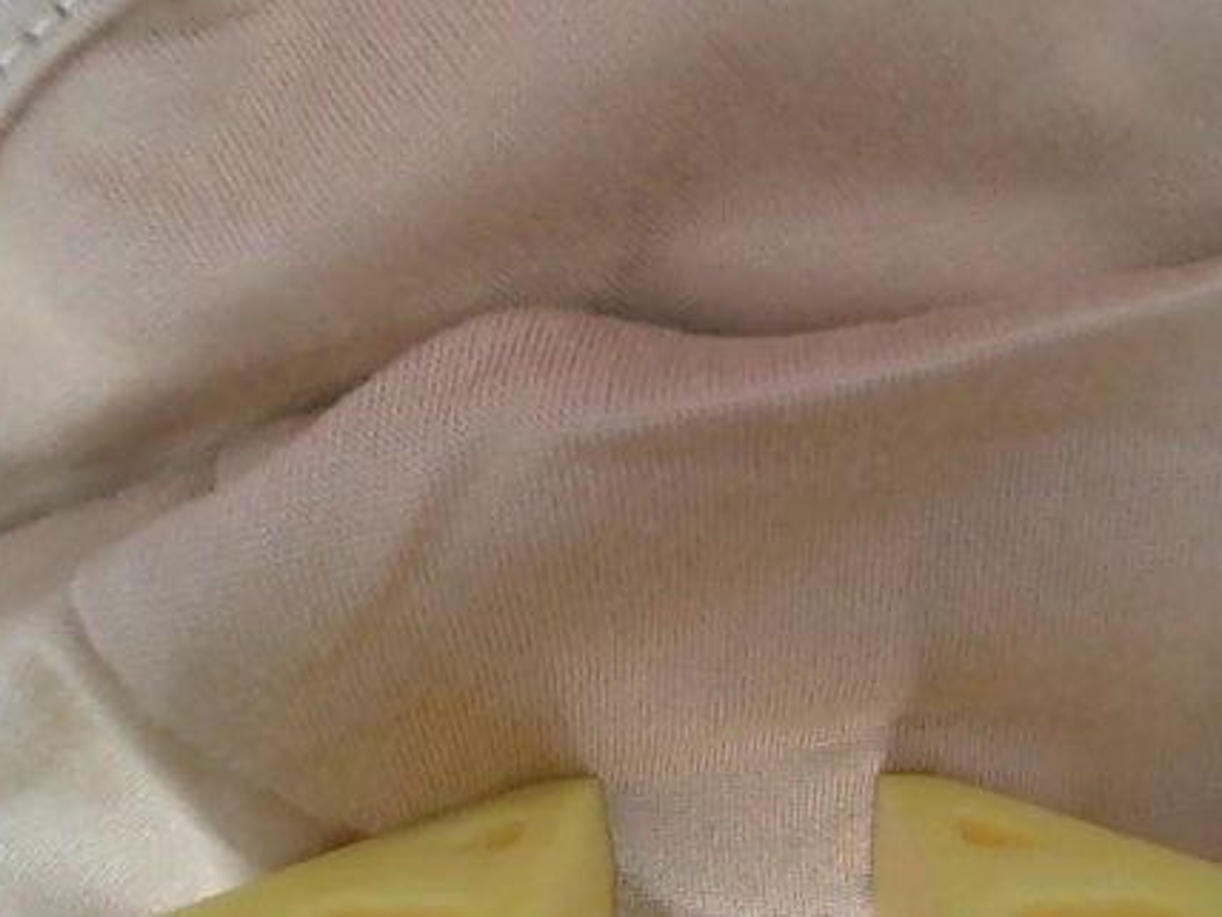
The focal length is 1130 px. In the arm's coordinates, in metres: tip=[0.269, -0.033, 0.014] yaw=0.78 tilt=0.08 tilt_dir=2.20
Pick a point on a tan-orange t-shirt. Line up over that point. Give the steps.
Tan-orange t-shirt: at (829, 149)
Spot straight below the gripper: (735, 833)
Offset right in the image ≈ 0.006 m
Offset up in the image ≈ 0.056 m
Image right, in the arm's axes = (cos(yaw), sin(yaw)) = (cos(0.78), sin(0.78)) = (0.711, 0.703)
Image up, in the arm's axes = (-sin(yaw), cos(yaw)) = (-0.703, 0.711)
Move = offset right × image right + offset up × image up = 0.006 × (0.711, 0.703) + 0.056 × (-0.703, 0.711) = (-0.035, 0.044) m
Goal = tip + move = (0.269, -0.033) + (-0.035, 0.044) = (0.234, 0.011) m
Length of the move = √((-0.035)² + 0.044²) = 0.056 m
Lined up already (within 0.02 m)? 0.056 ≥ 0.02, so no
